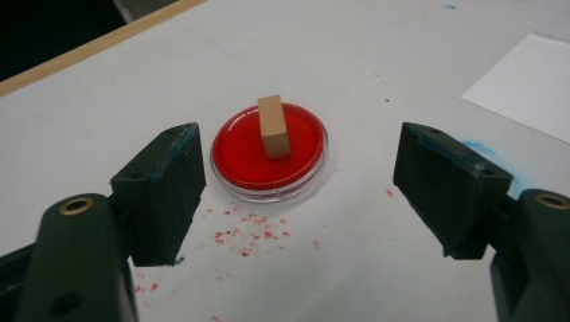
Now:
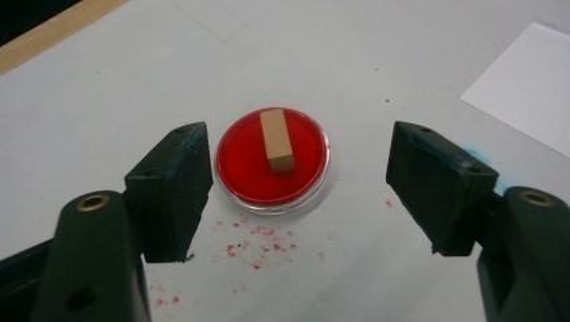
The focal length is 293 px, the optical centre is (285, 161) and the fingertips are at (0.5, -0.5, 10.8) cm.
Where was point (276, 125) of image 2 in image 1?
[273, 109]
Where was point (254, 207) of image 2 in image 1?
[247, 191]
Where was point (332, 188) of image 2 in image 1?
[330, 178]
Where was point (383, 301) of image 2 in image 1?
[383, 292]
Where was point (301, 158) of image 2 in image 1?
[298, 145]
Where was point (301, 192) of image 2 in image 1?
[297, 177]
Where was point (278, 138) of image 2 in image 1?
[274, 121]
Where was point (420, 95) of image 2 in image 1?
[420, 96]
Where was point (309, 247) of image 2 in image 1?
[303, 235]
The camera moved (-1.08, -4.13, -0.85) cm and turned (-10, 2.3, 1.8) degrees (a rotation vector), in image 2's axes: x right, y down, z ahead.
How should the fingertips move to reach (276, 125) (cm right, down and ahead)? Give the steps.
Match in image 1: (273, 109)
Lens distortion: small
Without the rotation = (273, 109) rotated by (10, -2.3, -1.8) degrees = (258, 54)
Shift in y = 54 − 125 = -71 px
Pixels from centre = 54 − 161 = -107 px
Depth = (focal length × move down − pixels from centre × move ahead) ÷ shift = (293 × (-4.13) − (-107) × (-0.85)) ÷ (-71) = (-1210.09 − 90.95) ÷ (-71) = -1301.04 ÷ (-71) = 18.3 cm
Right of the camera = (x − centre x) × depth ÷ focal length = (276 − 285) × 18.3 ÷ 293 = -0.6 cm
Down from the camera = (y − centre y) × depth ÷ focal length = (125 − 161) × 18.3 ÷ 293 = -2.2 cm
From the fingertips = (right, down, depth) − fingertips = (-0.6, -2.2, 18.3) − (0.5, -0.5, 10.8) = (-1.1, -1.7, 7.5) cm
Between the fingers? no
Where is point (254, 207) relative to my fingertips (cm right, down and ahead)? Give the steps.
Match in image 1: (247, 191)
Lens distortion: small
Without the rotation = (247, 191) rotated by (10, -2.3, -1.8) degrees = (235, 141)
Shift in y = 141 − 207 = -66 px
Pixels from centre = 141 − 161 = -20 px
Depth = (focal length × move down − pixels from centre × move ahead) ÷ shift = (293 × (-4.13) − (-20) × (-0.85)) ÷ (-66) = (-1210.09 − 17) ÷ (-66) = -1227.09 ÷ (-66) = 18.6 cm
Right of the camera = (x − centre x) × depth ÷ focal length = (254 − 285) × 18.6 ÷ 293 = -2.0 cm
Down from the camera = (y − centre y) × depth ÷ focal length = (207 − 161) × 18.6 ÷ 293 = 2.9 cm
From the fingertips = (right, down, depth) − fingertips = (-2.0, 2.9, 18.6) − (0.5, -0.5, 10.8) = (-2.5, 3.4, 7.8) cm
Between the fingers? no
